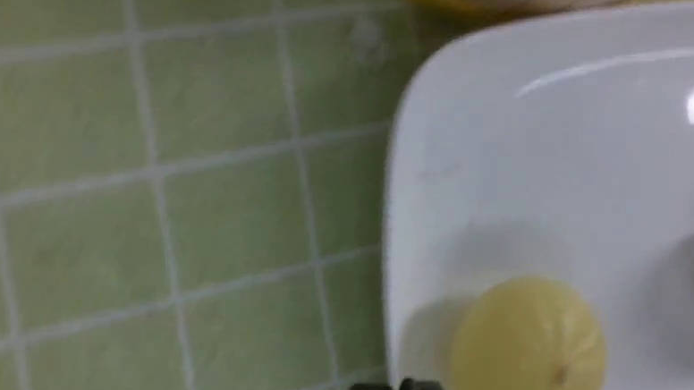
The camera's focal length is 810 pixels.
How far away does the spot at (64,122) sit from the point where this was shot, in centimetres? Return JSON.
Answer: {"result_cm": 25.9}
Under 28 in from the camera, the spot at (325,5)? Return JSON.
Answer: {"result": true}
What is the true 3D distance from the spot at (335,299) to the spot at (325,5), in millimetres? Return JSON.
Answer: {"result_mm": 103}
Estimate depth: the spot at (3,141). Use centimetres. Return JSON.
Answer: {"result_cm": 25.3}
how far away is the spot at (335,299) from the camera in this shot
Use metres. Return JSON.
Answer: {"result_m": 0.281}
